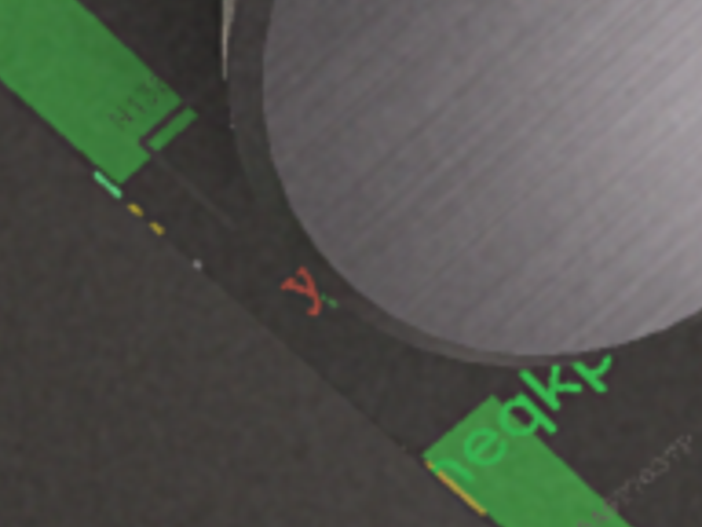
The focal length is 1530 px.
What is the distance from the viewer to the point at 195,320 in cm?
27.0

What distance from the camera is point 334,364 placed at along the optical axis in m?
0.245

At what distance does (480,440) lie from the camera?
0.253m

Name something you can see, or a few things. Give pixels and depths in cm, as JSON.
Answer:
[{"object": "can", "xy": [542, 38], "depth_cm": 18.9}]

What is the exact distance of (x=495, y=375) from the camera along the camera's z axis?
248 millimetres

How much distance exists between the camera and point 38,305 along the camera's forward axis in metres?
0.266

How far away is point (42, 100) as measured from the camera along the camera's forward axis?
223 mm
